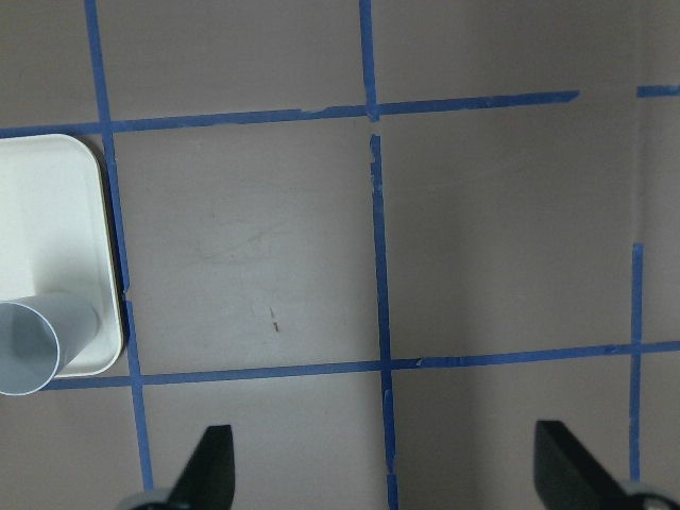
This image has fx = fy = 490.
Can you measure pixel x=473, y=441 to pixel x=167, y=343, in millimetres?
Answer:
About 314 millimetres
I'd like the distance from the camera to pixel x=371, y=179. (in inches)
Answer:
About 17.8 inches
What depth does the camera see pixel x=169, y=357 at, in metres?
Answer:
About 0.474 metres
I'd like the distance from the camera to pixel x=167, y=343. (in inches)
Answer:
About 18.6 inches
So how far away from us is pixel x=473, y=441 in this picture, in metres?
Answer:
About 0.488 metres
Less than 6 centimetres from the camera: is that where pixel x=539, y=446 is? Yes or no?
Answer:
No
